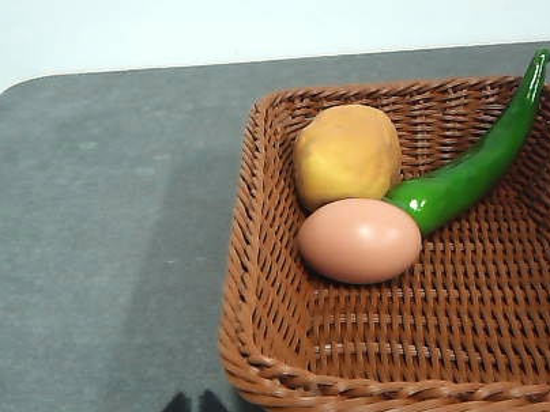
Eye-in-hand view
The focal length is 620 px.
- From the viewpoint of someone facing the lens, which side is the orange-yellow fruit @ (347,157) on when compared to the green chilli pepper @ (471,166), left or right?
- Right
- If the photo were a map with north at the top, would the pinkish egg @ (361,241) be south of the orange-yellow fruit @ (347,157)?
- Yes
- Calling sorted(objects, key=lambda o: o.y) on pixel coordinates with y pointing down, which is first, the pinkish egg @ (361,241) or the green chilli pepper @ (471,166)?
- The green chilli pepper
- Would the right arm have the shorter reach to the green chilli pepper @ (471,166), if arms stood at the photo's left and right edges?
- Yes
